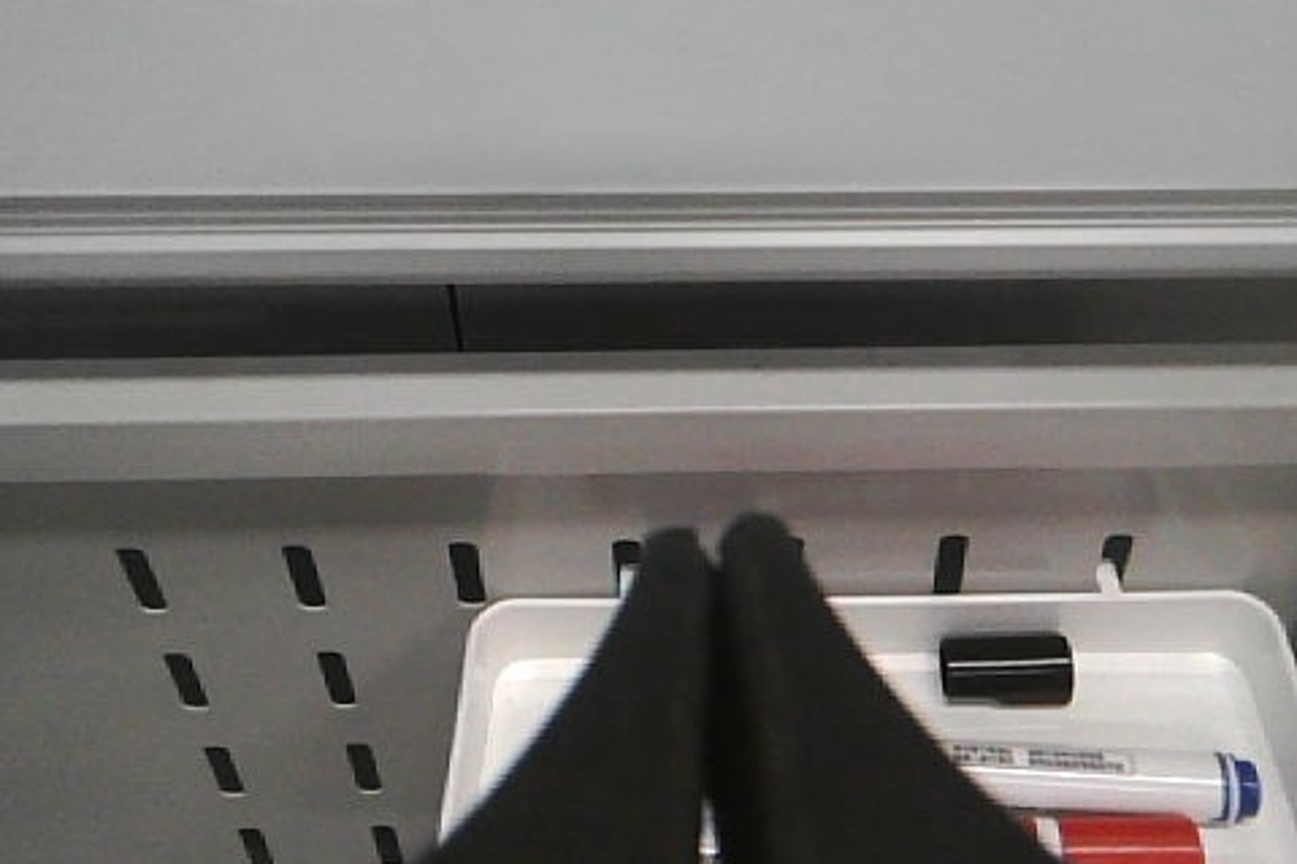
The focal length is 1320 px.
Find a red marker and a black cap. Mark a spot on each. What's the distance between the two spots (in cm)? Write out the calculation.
Red marker: at (1125, 849), depth: about 34.4 cm
Black cap: at (1005, 667), depth: about 37.6 cm
Difference in the image plane: about 4.4 cm
Depth difference = 37.6 - 34.4 = 3.2 cm
Straight-line distance = sqrt(difference in the image plane^2 + depth difference^2) = sqrt(4.4^2 + 3.2^2) = 5.4 cm
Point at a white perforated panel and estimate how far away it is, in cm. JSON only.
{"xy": [66, 724], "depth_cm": 41.2}
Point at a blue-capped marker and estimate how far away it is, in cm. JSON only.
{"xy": [1125, 773], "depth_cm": 36.1}
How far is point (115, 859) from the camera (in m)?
0.458
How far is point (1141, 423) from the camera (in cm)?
33.4
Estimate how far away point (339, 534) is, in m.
0.365
